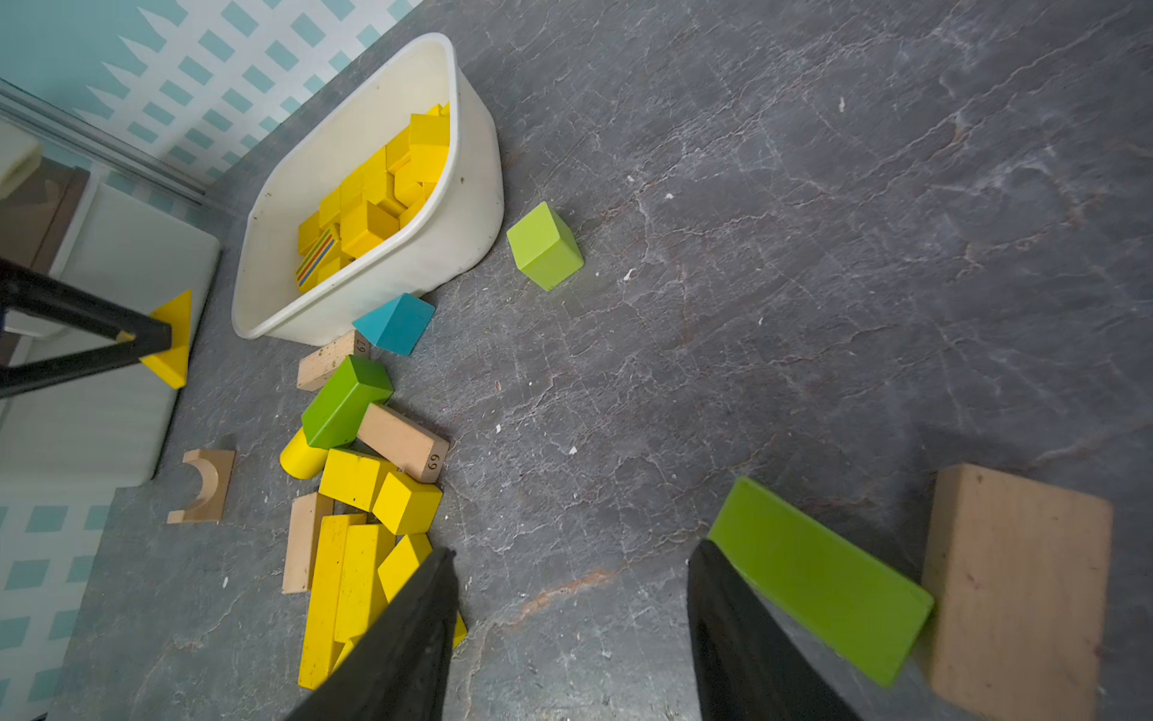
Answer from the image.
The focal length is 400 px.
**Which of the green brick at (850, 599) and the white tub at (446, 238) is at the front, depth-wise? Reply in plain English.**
Between the green brick at (850, 599) and the white tub at (446, 238), the lens is nearest to the green brick.

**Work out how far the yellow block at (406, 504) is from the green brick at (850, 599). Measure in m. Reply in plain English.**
From the yellow block at (406, 504) to the green brick at (850, 599) it is 0.209 metres.

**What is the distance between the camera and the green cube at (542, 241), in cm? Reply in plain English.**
The camera sees the green cube at (542, 241) at a depth of 22.6 centimetres.

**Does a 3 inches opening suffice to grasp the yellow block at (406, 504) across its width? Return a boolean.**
True

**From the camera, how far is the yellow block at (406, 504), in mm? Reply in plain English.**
From the lens, the yellow block at (406, 504) is about 232 millimetres away.

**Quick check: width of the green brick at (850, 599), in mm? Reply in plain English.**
The estimated width of the green brick at (850, 599) is 28 millimetres.

